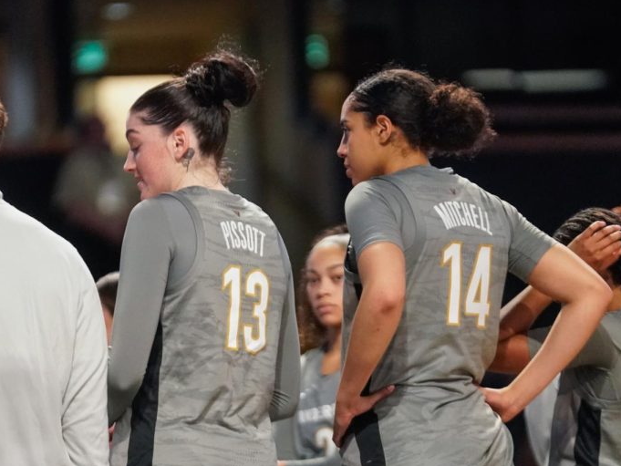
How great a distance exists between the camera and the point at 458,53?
15.8m

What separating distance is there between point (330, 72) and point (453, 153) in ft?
31.1

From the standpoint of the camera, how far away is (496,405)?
595 centimetres

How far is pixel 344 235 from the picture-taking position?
812cm

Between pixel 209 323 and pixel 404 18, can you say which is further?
pixel 404 18

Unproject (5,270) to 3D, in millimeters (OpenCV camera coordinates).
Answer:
(-547, 67, 4963)

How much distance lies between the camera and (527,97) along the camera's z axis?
1576cm

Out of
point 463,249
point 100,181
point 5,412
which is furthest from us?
point 100,181

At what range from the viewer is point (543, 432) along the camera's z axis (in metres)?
7.31

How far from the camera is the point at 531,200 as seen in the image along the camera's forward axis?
1484 centimetres

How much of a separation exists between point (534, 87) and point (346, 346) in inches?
399

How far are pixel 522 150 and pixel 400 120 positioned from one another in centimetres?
915

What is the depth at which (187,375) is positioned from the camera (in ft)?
17.4

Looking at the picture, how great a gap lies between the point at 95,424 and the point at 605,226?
1693 mm

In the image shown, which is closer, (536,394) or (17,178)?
(536,394)

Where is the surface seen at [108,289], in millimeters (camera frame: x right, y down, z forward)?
(-558, 156, 7651)

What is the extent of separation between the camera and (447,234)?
5.77 meters

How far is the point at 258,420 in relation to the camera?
552cm

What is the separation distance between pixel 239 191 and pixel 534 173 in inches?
80.2

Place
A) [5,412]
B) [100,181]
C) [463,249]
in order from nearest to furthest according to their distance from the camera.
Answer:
[5,412], [463,249], [100,181]

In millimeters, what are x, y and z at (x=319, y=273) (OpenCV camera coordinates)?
(26, 114, 7842)

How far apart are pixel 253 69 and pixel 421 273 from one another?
0.58 m

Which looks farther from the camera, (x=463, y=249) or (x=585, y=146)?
(x=585, y=146)
